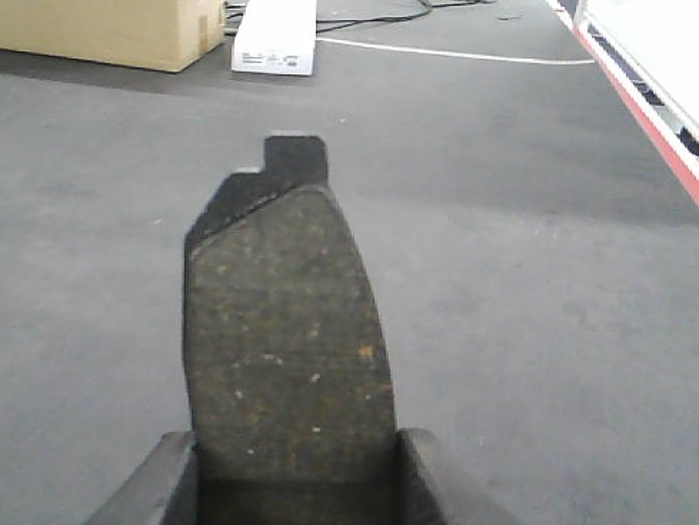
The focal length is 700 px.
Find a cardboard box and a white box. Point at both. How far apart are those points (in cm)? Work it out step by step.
Cardboard box: pixel (156, 27), depth ≈ 114.3 cm
White box: pixel (276, 35), depth ≈ 125.0 cm
Difference in the image plane ≈ 19.3 cm
Depth difference = 125.0 − 114.3 = 10.7 cm
Total distance = √(difference in the image plane² + depth difference²) = √(19.3² + 10.7²) = 22.1 cm
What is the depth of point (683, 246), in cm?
74.8
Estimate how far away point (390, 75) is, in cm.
123.9
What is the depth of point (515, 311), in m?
0.625
